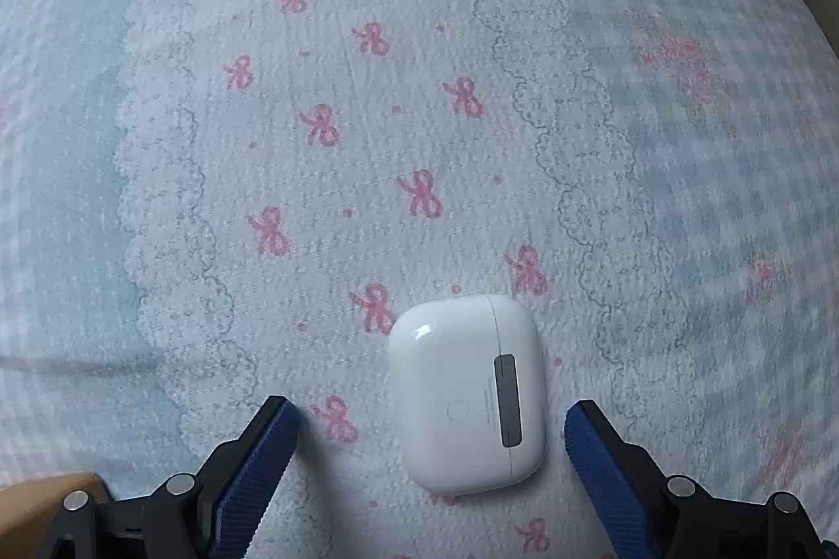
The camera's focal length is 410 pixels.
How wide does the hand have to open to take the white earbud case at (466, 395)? 4.4 cm.
